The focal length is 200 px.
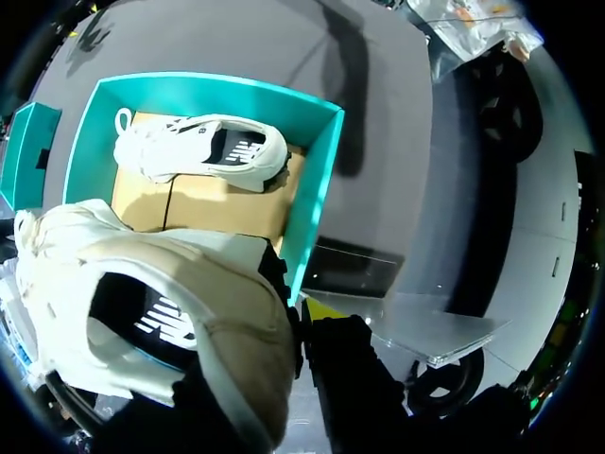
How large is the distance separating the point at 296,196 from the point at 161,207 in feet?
0.783

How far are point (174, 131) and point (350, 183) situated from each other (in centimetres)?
30.0

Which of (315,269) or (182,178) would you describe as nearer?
(182,178)

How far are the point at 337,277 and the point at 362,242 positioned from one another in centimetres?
8.3

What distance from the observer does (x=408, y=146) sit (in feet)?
1.200

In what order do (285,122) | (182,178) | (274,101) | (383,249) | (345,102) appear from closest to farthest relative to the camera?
(274,101) → (285,122) → (182,178) → (345,102) → (383,249)

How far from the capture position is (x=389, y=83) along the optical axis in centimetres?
33.8

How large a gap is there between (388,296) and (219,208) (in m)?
0.399

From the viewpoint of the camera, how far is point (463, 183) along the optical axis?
1.369 metres

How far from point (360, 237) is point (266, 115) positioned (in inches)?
10.71

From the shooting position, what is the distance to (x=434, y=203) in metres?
1.327

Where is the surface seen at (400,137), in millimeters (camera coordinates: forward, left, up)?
(360, -225, 192)

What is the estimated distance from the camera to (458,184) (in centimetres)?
135.6

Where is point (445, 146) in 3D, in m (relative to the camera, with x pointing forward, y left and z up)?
(1.283, -1.309, 0.705)

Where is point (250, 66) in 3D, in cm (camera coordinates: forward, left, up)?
(28.7, 8.7, 30.8)

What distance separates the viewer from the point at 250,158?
0.866 feet

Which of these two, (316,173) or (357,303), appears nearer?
(316,173)

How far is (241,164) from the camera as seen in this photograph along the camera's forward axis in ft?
0.871

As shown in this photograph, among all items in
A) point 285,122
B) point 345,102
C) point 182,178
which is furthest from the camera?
point 345,102

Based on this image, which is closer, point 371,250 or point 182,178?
point 182,178

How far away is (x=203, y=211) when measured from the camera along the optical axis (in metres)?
0.309

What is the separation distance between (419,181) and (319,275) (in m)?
0.304

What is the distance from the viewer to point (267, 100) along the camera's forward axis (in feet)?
0.657
